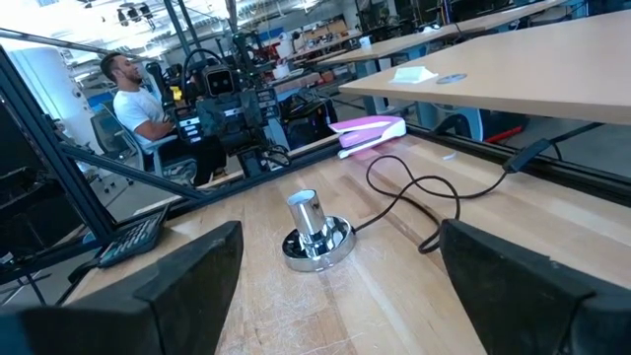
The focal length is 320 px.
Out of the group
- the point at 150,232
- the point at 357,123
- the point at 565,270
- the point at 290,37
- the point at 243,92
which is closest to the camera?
the point at 565,270

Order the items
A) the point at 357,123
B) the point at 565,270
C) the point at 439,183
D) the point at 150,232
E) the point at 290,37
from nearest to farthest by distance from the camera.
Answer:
the point at 565,270, the point at 439,183, the point at 150,232, the point at 357,123, the point at 290,37

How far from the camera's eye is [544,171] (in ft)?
1.329

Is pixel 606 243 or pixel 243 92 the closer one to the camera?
pixel 606 243

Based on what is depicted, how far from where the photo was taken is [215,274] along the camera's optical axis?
0.269ft

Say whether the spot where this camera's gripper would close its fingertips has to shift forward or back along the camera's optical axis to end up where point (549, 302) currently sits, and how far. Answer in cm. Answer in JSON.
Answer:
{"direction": "back", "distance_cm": 4.4}

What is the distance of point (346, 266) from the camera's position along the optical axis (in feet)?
1.241

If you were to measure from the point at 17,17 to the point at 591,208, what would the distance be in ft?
17.153

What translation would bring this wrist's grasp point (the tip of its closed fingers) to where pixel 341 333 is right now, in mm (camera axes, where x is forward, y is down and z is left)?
(184, 122, -13)

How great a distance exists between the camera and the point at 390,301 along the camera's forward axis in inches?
12.18

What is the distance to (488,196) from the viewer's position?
410 millimetres

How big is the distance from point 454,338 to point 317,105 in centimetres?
250.9

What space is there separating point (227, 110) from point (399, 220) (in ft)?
1.124

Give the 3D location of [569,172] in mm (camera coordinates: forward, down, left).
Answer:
(379, -8, -300)

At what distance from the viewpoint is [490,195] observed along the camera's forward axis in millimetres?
410

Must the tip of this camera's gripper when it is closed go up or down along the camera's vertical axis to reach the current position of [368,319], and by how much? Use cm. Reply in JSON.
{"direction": "down", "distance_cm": 11.2}

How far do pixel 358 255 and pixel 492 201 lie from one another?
17.9 centimetres

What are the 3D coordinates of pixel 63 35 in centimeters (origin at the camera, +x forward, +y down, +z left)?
(376.4, -168.8, 295.9)

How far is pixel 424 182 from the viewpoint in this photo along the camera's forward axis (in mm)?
499

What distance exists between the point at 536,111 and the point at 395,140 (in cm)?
27.4

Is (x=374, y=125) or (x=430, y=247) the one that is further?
(x=374, y=125)

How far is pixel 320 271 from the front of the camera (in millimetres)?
386

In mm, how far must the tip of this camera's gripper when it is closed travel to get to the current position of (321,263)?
291

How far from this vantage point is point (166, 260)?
7.5cm

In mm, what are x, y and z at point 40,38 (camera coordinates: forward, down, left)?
(3659, -1594, 3133)

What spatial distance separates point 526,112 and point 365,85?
73.7cm
